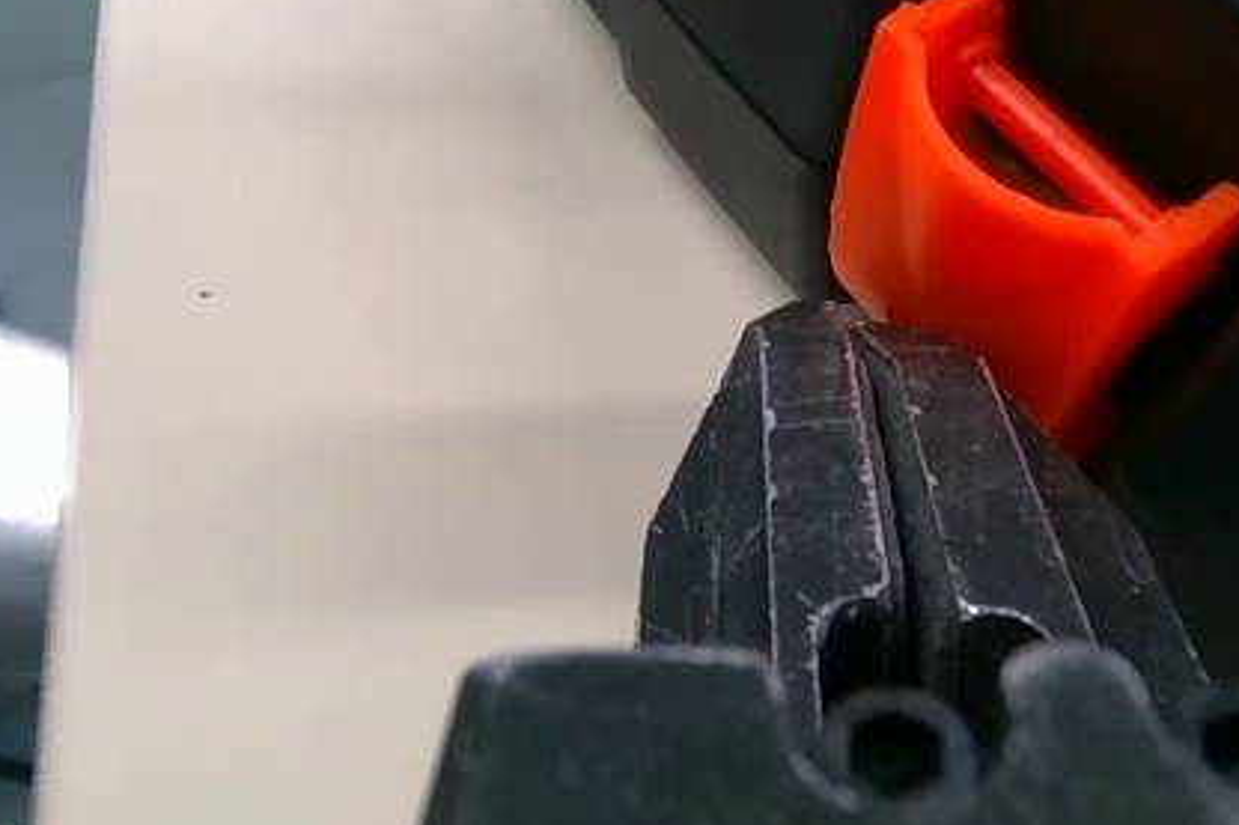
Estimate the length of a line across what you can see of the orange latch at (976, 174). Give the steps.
Physical span ~ 2.9 cm
Edges: (859, 91), (1174, 315)
Span in pixels = sqrt((1174 - 859)**2 + (315 - 91)**2) = 387 px
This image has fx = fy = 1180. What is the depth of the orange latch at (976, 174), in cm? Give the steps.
Distance = focal length * physical span / span in pixels = 1180 * 2.9 / 387 = 8.8 cm
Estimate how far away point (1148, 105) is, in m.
0.09
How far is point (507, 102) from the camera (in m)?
0.14
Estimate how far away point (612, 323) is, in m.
0.12
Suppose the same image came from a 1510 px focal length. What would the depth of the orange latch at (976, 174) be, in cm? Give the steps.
Distance = focal length * physical span / span in pixels = 1510 * 2.9 / 387 = 11.3 cm
